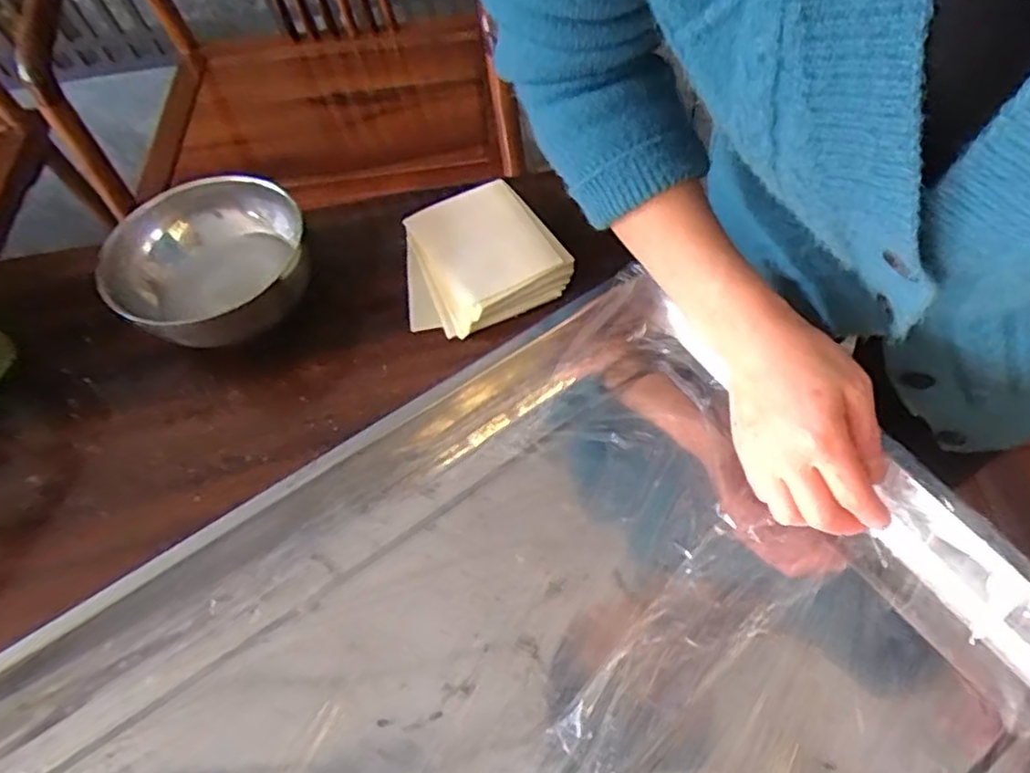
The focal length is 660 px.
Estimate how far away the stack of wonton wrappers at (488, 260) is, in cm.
51.8
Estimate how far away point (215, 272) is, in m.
0.446
